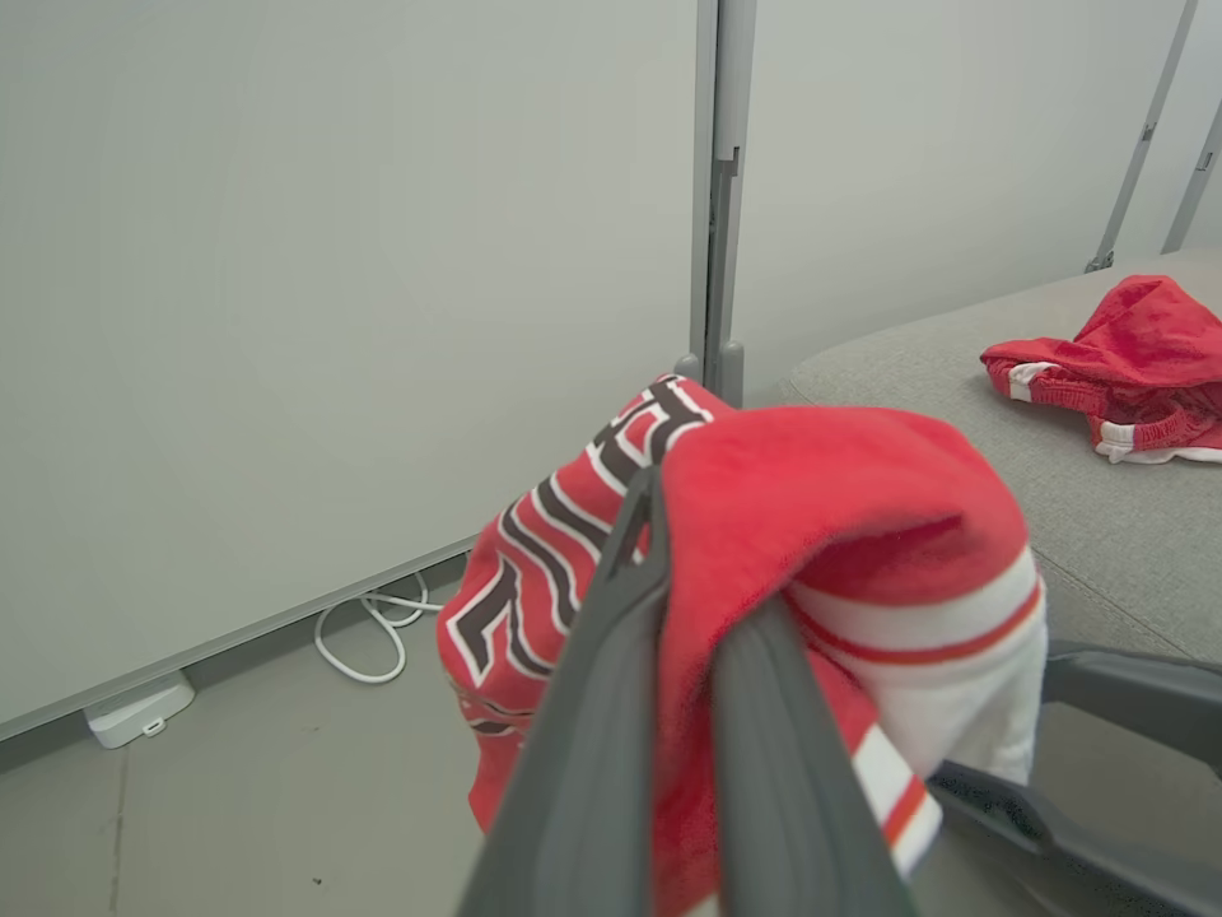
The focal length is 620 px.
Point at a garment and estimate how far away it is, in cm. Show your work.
Pixel: (1170, 386)
Endpoints: (1094, 439), (1202, 305)
Size in the image = sqrt((1202 - 1094)^2 + (439 - 305)^2) = 172 px
Real size ≈ 12.2 cm
Distance = focal length * real size / size in the image = 620 * 12.2 / 172 = 44.0 cm
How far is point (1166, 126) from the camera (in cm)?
124.0
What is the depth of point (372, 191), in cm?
55.4
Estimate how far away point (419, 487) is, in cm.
72.1
